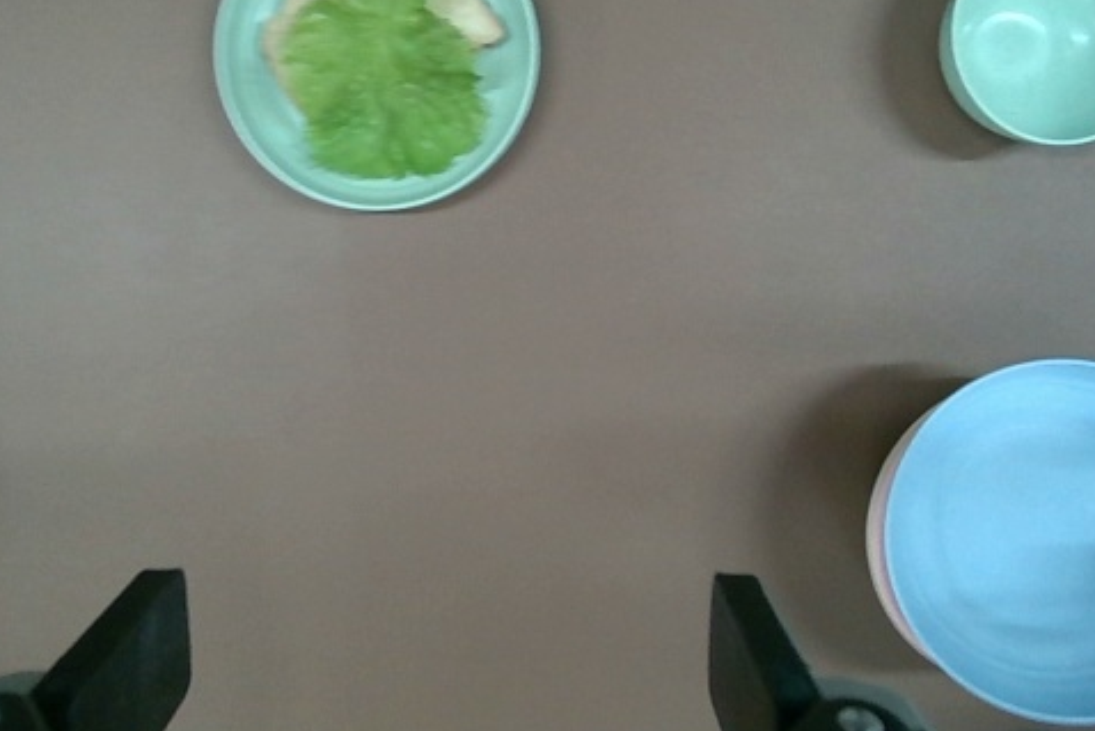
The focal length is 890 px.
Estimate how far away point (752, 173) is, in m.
0.58
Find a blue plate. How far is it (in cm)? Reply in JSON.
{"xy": [1054, 498], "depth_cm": 56.8}
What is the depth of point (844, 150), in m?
0.58
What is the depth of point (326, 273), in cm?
57.4
